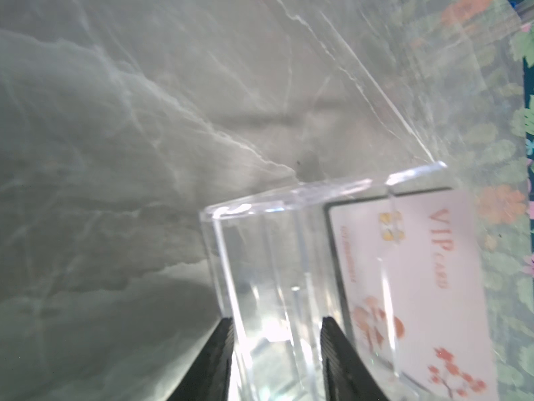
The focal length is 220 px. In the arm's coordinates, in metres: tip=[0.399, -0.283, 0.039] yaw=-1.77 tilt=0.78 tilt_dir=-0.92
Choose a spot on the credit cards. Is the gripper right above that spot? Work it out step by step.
Credit cards: at (422, 277)
Where the gripper would land: (251, 311)
Error right in the picture ≈ 0.045 m
Error up in the picture ≈ 0.021 m
Picture right, in the arm's axes = (cos(yaw), sin(yaw)) = (cos(-1.77), sin(-1.77)) = (-0.198, -0.980)
Picture up, in the arm's axes = (-sin(yaw), cos(yaw)) = (0.980, -0.198)
Move = error right × picture right + error up × picture up = 0.045 × (-0.198, -0.980) + 0.021 × (0.980, -0.198) = (0.012, -0.048) m
Target = tip + move = (0.399, -0.283) + (0.012, -0.048) = (0.411, -0.331) m
Length of the move = √(0.012² + (-0.048)²) = 0.049 m
Lined up (within 0.02 m)? 0.049 ≥ 0.02, so no
